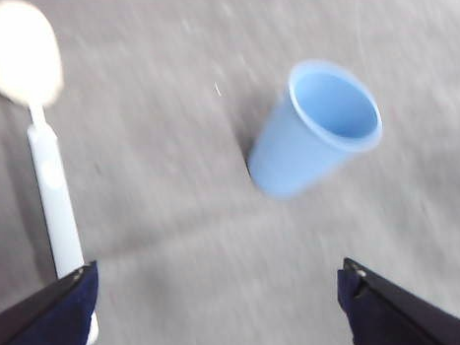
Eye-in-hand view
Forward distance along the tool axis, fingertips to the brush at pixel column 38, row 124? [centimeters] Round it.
Approximately 23 centimeters.
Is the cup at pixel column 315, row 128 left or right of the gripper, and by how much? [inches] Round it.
Roughly 3 inches to the right.
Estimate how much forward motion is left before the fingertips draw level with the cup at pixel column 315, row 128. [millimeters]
Roughly 203 millimeters ahead of the tips.
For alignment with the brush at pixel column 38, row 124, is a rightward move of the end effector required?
No.
